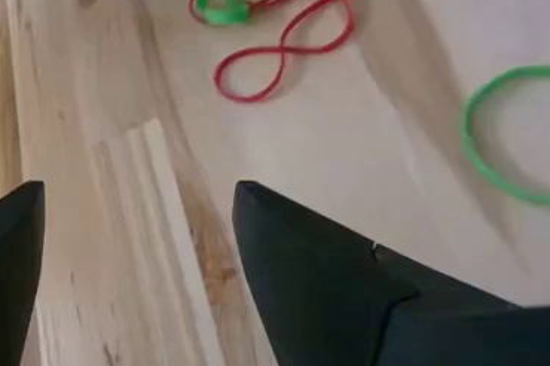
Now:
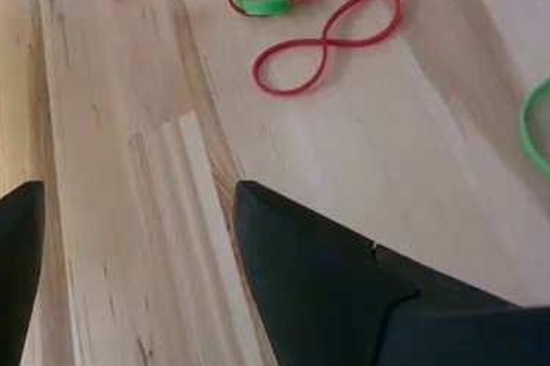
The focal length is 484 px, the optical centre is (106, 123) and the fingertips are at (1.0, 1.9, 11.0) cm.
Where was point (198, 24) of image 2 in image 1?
[161, 32]
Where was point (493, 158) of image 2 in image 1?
[437, 160]
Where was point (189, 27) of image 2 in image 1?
[153, 35]
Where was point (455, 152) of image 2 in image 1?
[403, 154]
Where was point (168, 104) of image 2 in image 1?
[133, 111]
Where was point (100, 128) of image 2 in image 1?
[66, 135]
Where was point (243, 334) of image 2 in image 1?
[206, 339]
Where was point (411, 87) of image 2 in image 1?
[362, 92]
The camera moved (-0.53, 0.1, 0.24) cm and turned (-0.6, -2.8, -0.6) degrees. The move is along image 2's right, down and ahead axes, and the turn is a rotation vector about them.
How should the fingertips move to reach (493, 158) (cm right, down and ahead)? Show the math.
In image 1: (437, 160)
Lens distortion: small
Corrected for the turn = (437, 160) rotated by (0.6, 2.8, 0.6) degrees = (472, 160)
Shift in x = 472 − 493 = -21 px
Pixels from centre = 472 − 106 = 366 px
Depth = (focal length × move right − pixels from centre × move ahead) ÷ shift = (484 × (-0.53) − 366 × 0.24) ÷ (-21) = (-256.52 − 87.84) ÷ (-21) = -344.36 ÷ (-21) = 16.4 cm
Right of the camera ≈ 13.3 cm
Down from the camera ≈ 1.2 cm
From the fingertips = (right, down, depth) − fingertips = (13.3, 1.2, 16.4) − (1.0, 1.9, 11.0) = (12.3, -0.7, 5.4) cm
Between the fingers? no
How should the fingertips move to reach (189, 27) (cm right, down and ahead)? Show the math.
In image 1: (153, 35)
Lens distortion: small
Corrected for the turn = (153, 35) rotated by (0.6, 2.8, 0.6) degrees = (178, 30)
Shift in x = 178 − 189 = -11 px
Pixels from centre = 178 − 106 = 72 px
Depth = (focal length × move right − pixels from centre × move ahead) ÷ shift = (484 × (-0.53) − 72 × 0.24) ÷ (-11) = (-256.52 − 17.28) ÷ (-11) = -273.8 ÷ (-11) = 24.9 cm
Right of the camera = (x − centre x) × depth ÷ focal length = (189 − 106) × 24.9 ÷ 484 = 4.3 cm
Down from the camera = (y − centre y) × depth ÷ focal length = (27 − 123) × 24.9 ÷ 484 = -4.9 cm
From the fingertips = (right, down, depth) − fingertips = (4.3, -4.9, 24.9) − (1.0, 1.9, 11.0) = (3.3, -6.8, 13.9) cm
Between the fingers? no
